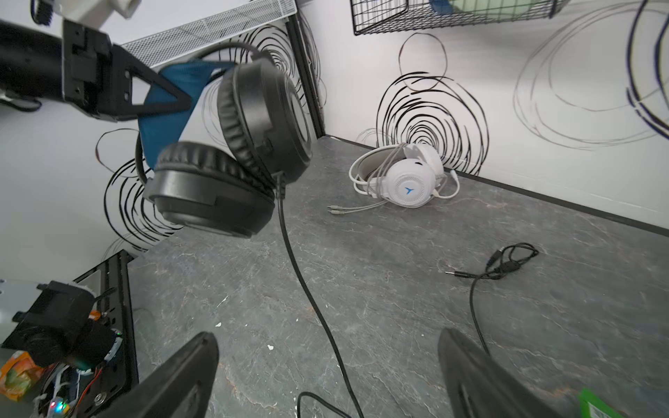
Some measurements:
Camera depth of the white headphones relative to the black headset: farther.
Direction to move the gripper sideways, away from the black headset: right.
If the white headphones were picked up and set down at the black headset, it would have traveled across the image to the left.
